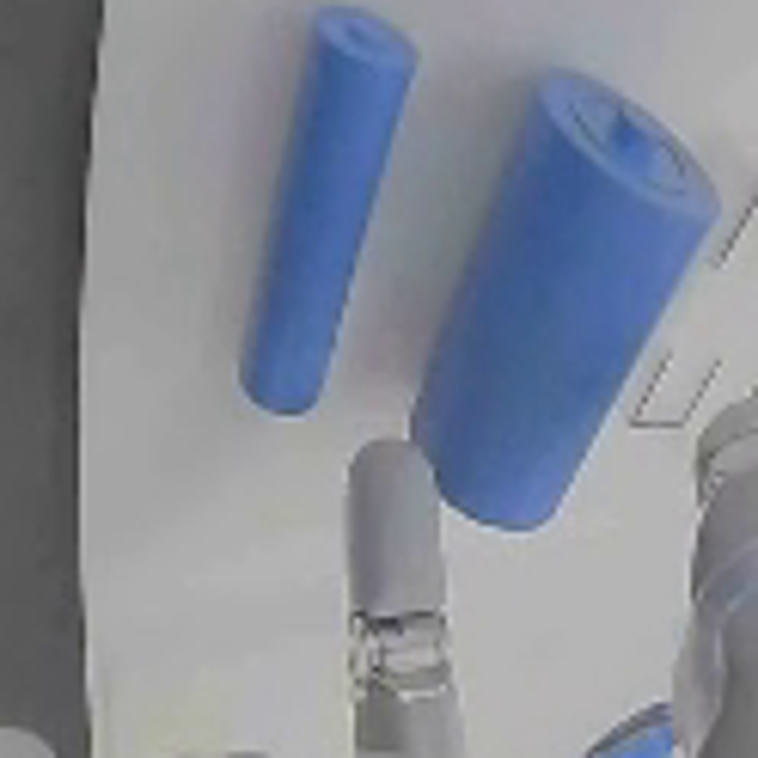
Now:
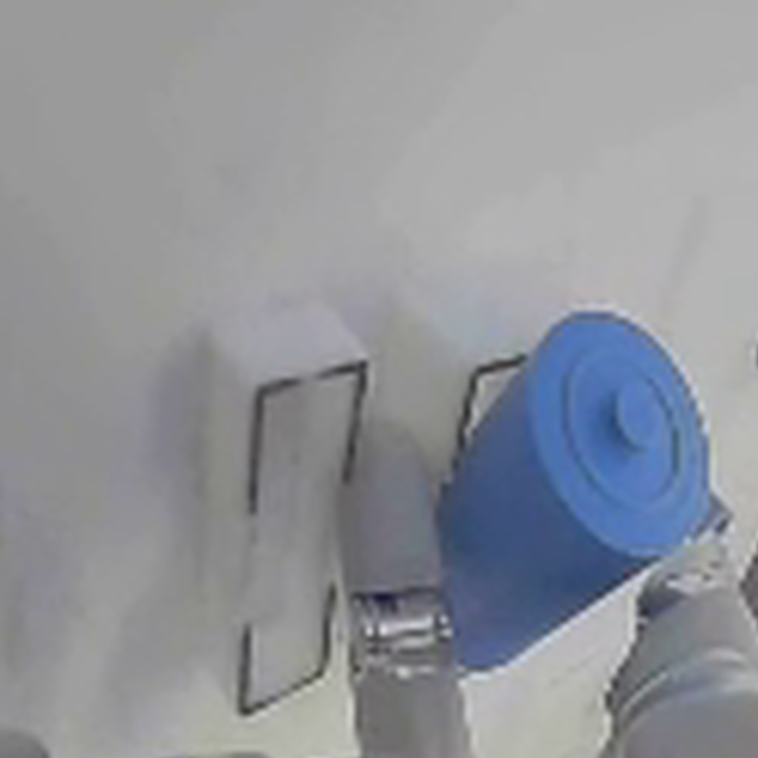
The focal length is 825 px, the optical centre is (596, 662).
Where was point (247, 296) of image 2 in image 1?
[752, 118]
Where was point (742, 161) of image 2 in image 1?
out of view
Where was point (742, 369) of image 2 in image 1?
out of view
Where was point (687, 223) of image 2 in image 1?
out of view
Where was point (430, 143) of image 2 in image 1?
out of view
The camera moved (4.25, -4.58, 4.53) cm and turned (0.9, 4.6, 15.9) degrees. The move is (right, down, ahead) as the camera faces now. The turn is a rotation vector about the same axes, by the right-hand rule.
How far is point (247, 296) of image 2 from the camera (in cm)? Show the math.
In image 1: (752, 118)
Lens distortion: too large to triangulate
Depth by eye ≈ 10.4 cm
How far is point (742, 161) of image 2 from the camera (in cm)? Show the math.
In image 1: out of view, so can't triangulate
Depth by eye ≈ 17.8 cm
